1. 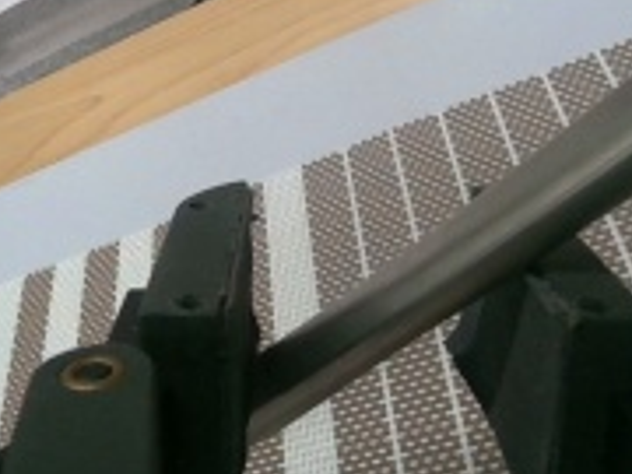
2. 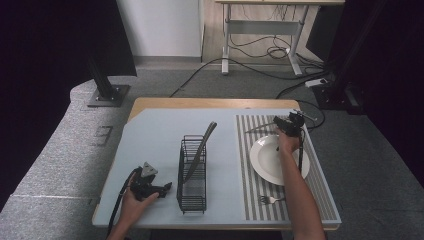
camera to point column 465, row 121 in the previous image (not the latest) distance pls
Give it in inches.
7.2
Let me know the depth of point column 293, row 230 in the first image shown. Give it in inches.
7.4
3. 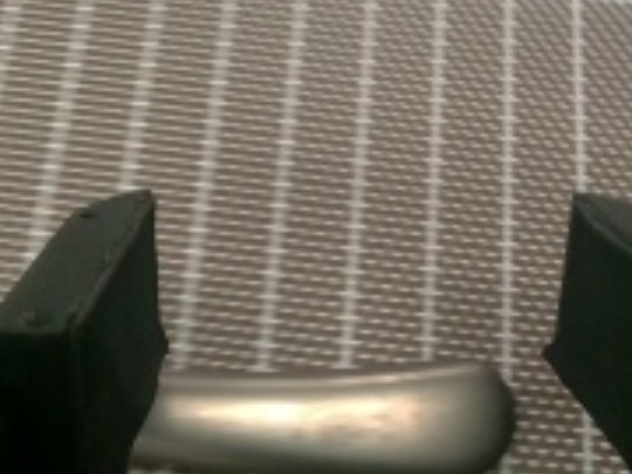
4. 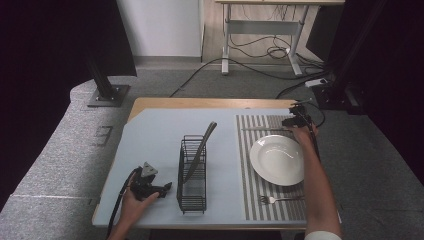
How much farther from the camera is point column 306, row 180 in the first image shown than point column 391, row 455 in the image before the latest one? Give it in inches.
3.2
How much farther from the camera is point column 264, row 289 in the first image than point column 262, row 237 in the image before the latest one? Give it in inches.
2.2
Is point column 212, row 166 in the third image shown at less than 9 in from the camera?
yep
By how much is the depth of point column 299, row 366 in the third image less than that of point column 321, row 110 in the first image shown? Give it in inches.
3.4
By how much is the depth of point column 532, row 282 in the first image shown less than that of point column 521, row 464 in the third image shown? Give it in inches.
1.4
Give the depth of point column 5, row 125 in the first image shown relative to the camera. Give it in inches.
12.6
